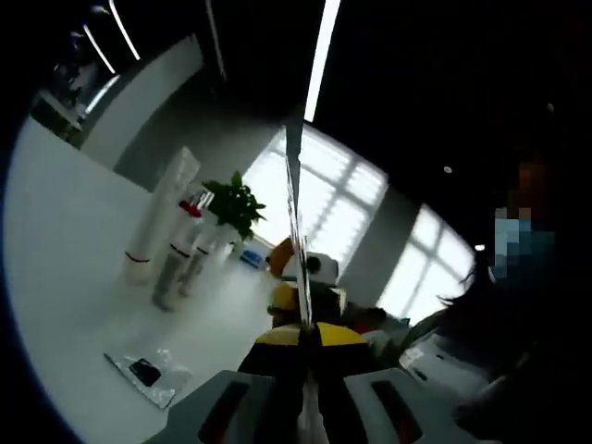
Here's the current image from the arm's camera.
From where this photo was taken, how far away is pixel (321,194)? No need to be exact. 8 ft
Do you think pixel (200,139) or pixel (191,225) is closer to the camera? Pixel (191,225)
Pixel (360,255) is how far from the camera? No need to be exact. 8 ft
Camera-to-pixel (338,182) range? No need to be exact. 8 ft
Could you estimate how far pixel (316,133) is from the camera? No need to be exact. 9 ft
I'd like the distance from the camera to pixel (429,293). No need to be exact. 8 ft
